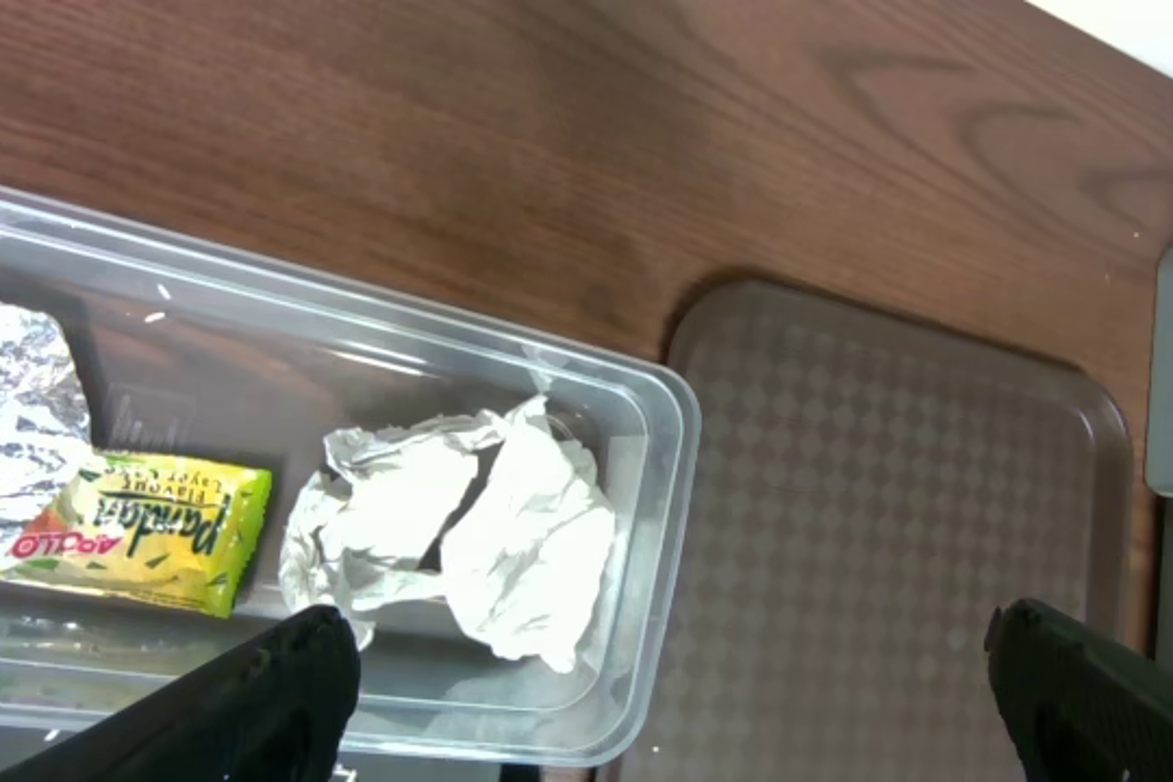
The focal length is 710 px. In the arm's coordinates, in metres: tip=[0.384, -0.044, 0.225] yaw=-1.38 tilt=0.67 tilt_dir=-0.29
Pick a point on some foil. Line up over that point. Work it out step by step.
Foil: at (27, 405)
Where the gripper would land: (489, 534)
Offset right in the image ≈ -0.162 m
Offset up in the image ≈ 0.047 m
Image right, in the arm's axes = (cos(yaw), sin(yaw)) = (cos(-1.38), sin(-1.38)) = (0.190, -0.982)
Image up, in the arm's axes = (-sin(yaw), cos(yaw)) = (0.982, 0.190)
Move = offset right * image right + offset up * image up = -0.162 * (0.190, -0.982) + 0.047 * (0.982, 0.190) = (0.015, 0.168) m
New position = tip + move = (0.384, -0.044) + (0.015, 0.168) = (0.399, 0.124) m
Distance to move = sqrt(0.015^2 + 0.168^2) = 0.169 m
Lined up to begin with (within 0.02 m)? 0.169 >= 0.02, so no
